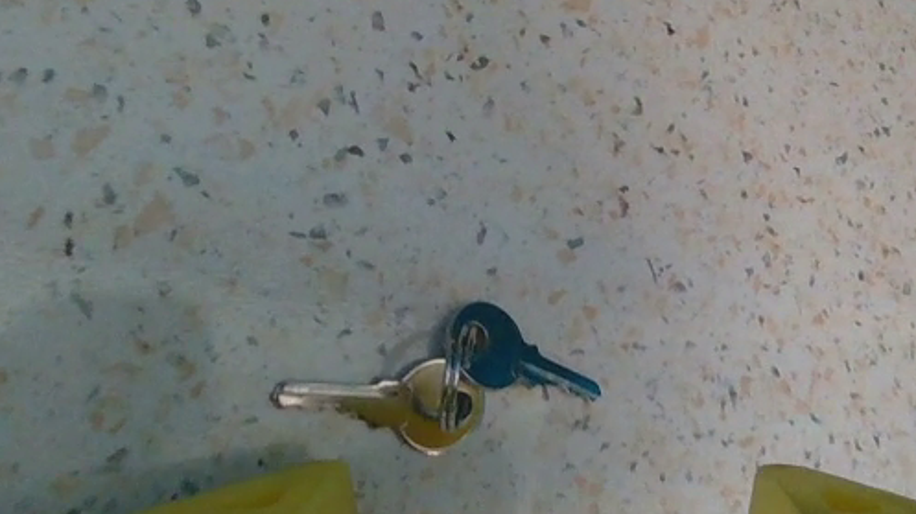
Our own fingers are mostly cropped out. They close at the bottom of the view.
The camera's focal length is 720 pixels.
Which gripper-frame move puts the fingers right at the silver blade at (367, 397)?
[A] left: 26 millimeters; up: 6 millimeters; forward: 13 millimeters
[B] right: 26 millimeters; up: 6 millimeters; forward: 13 millimeters
A

To line the hand up with the blue-headed key at (505, 354), how far left or right, and how far up or down? No need to be exact.
Left: 7 millimeters; up: 5 millimeters

What distance along the pointing axis separates the jaws from the blue-headed key at (505, 354)?
[A] 42 millimeters
[B] 25 millimeters
B

